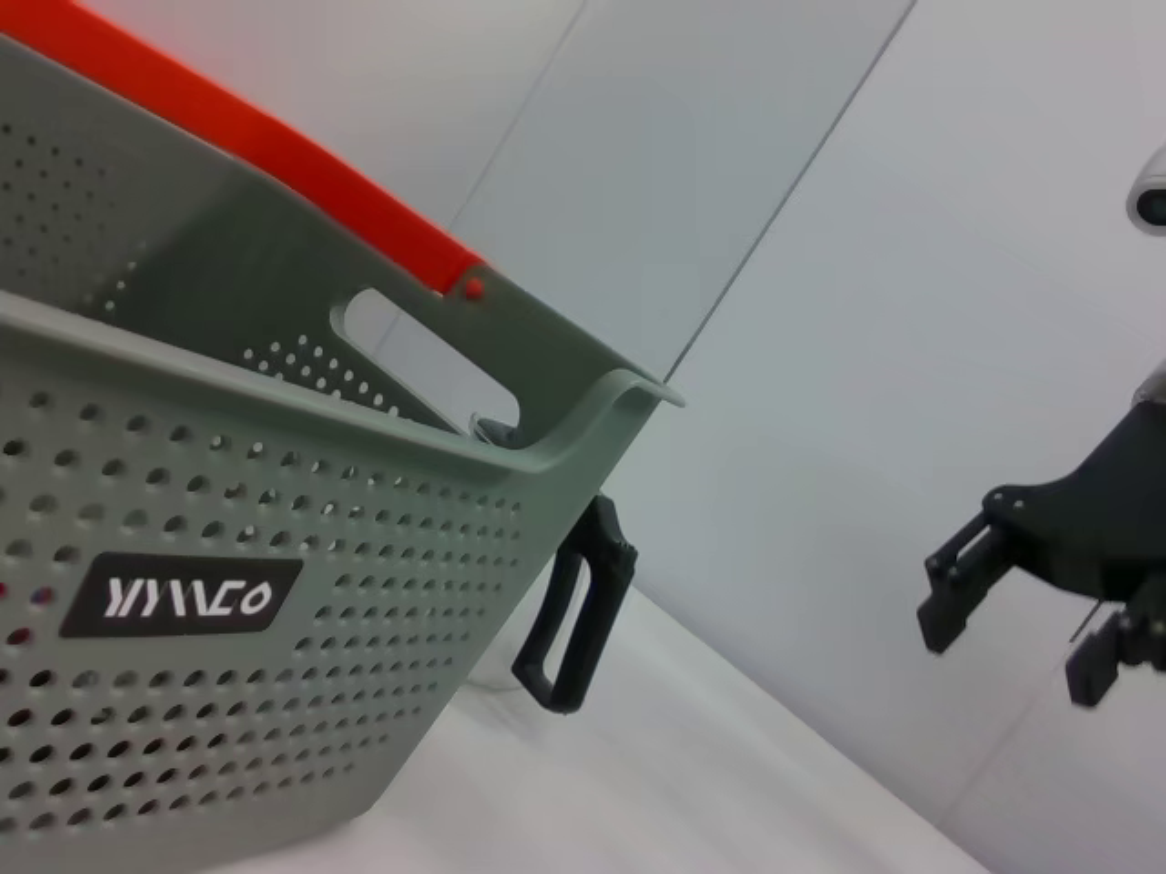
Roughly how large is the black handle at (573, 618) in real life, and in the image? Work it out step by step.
True span ≈ 10.1 cm
Edges: (541, 703), (615, 513)
Apparent span = √((615 - 541)² + (703 - 513)²) = 204 px
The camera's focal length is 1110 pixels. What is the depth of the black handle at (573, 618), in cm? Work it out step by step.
Distance from the camera = focal length · true span / apparent span = 1110 · 10.1 / 204 = 55.0 cm
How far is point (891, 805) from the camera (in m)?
0.830
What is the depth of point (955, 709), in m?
0.873
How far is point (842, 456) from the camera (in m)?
0.919
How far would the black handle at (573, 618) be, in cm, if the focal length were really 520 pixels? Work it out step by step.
Distance from the camera = focal length · true span / apparent span = 520 · 10.1 / 204 = 25.7 cm
